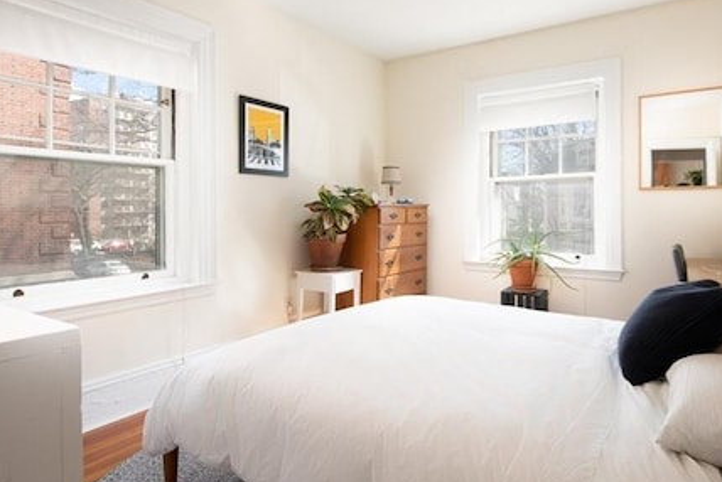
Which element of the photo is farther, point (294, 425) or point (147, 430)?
point (147, 430)

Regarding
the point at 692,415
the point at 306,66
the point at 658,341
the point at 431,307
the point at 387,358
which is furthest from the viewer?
the point at 306,66

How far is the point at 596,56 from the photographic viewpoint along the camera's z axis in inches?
130

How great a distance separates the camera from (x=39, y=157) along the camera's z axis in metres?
2.54

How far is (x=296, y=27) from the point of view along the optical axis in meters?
3.64

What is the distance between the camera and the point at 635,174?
3.19 metres

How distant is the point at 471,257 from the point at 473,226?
28 cm

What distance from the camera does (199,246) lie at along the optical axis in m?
3.12

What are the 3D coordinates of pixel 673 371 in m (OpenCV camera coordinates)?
(0.89, 0.37, 1.19)

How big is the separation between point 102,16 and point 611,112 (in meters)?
3.39

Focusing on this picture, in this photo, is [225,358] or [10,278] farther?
[10,278]

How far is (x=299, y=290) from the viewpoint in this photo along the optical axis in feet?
11.8

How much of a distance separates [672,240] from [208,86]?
3.42 meters

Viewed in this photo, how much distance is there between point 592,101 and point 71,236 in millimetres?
3657

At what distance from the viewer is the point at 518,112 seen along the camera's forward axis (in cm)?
378

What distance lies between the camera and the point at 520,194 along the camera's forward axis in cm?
392

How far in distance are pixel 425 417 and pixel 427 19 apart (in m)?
3.23

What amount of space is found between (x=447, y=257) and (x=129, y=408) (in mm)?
2675

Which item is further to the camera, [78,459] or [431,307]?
[431,307]

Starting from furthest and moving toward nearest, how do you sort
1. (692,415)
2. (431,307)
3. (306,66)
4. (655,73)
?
(306,66)
(655,73)
(431,307)
(692,415)

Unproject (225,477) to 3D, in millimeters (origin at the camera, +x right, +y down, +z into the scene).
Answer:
(-552, 993, 2061)

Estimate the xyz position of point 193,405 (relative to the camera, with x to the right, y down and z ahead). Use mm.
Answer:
(-566, 566, 1699)

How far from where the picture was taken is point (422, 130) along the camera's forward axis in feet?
14.3
